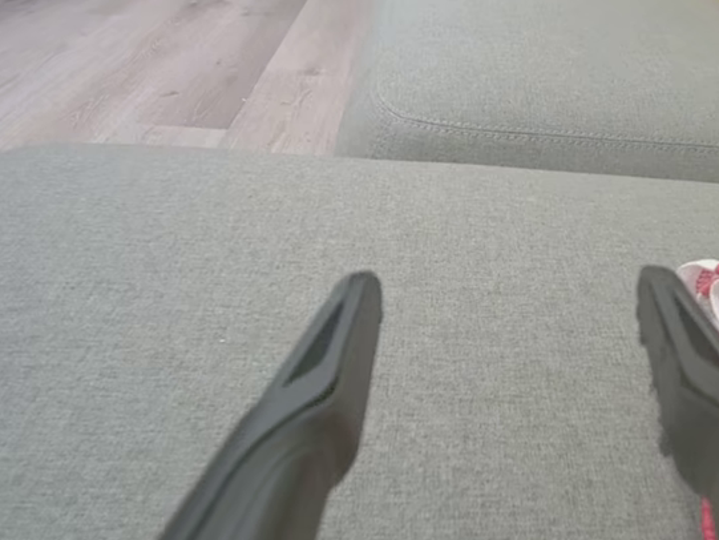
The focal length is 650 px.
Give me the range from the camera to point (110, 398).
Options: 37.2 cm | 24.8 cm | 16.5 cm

24.8 cm

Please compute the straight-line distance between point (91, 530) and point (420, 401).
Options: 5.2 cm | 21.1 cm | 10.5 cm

10.5 cm

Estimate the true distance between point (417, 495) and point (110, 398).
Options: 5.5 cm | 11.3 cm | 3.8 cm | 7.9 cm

11.3 cm

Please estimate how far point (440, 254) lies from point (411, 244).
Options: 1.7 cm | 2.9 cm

1.7 cm

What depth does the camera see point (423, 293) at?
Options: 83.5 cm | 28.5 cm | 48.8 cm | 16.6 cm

28.5 cm

